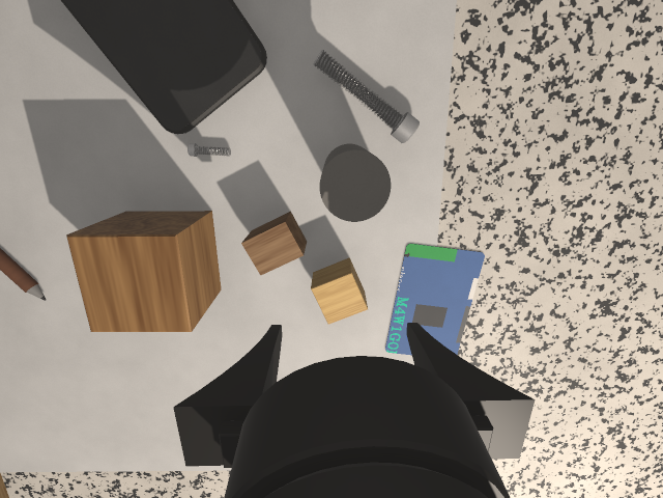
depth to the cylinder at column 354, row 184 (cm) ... 15.9
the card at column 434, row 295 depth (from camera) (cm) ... 25.0
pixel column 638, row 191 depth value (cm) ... 22.6
